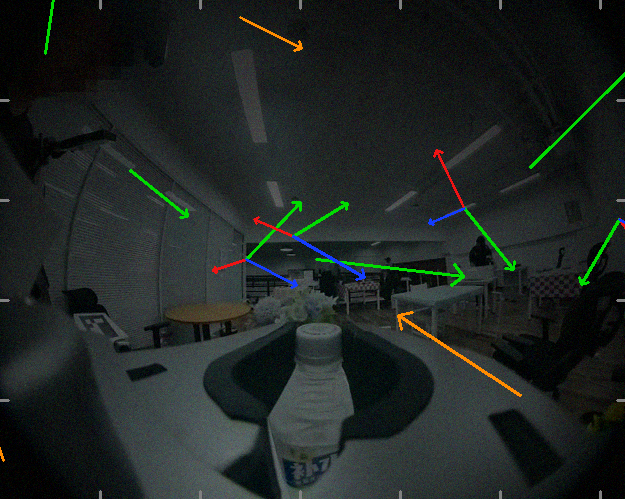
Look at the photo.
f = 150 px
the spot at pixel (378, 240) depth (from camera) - 5.2 m.
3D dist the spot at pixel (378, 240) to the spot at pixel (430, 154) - 3.2 m.
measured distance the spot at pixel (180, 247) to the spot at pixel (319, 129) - 3.1 m.
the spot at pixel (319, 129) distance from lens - 2.5 m.
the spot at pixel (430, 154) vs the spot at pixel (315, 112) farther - The spot at pixel (430, 154).
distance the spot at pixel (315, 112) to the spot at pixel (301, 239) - 3.6 m.
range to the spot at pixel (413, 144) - 2.6 m.
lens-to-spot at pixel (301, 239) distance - 5.1 m.
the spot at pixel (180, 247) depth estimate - 1.9 m.
